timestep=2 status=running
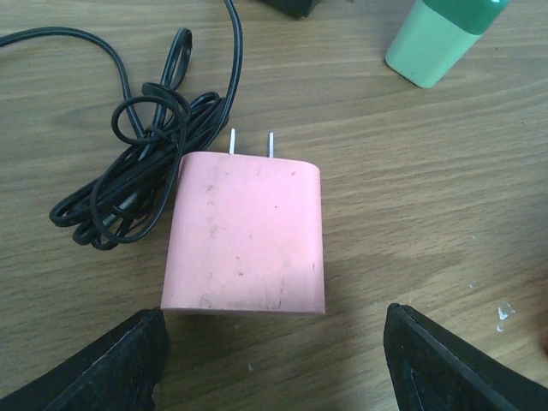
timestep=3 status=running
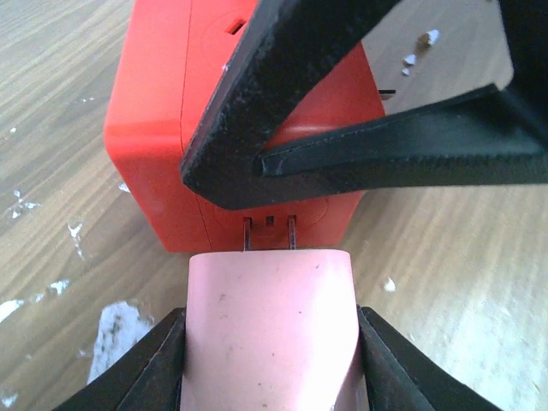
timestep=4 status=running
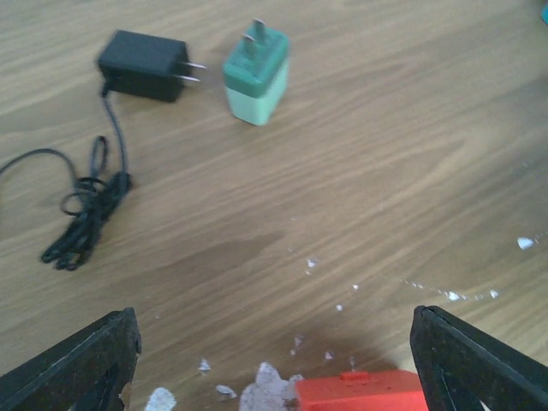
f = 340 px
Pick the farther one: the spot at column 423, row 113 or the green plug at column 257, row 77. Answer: The spot at column 423, row 113
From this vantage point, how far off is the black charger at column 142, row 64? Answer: 8.1 inches
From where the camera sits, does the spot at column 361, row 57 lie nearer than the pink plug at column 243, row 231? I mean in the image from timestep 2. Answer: No
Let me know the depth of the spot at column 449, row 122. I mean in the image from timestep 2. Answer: 5.7 inches
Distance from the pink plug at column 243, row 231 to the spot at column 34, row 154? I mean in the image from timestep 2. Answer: 3.1 inches
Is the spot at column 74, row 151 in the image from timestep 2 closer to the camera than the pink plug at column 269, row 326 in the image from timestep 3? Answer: No
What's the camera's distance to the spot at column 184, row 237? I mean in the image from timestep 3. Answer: 4.0 inches
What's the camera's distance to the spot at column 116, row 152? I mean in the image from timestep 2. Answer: 4.5 inches
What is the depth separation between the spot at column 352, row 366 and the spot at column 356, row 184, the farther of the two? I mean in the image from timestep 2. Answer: 0.9 inches
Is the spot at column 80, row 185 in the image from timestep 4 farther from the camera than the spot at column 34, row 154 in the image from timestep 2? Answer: Yes
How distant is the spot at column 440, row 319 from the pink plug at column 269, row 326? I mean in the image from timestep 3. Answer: 2.5 inches
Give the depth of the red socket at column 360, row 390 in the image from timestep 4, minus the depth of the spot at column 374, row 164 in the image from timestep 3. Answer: 3.0 inches
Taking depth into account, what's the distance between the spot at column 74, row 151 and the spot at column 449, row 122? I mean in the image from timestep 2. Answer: 5.9 inches
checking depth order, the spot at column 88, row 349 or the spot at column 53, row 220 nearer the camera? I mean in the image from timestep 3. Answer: The spot at column 88, row 349
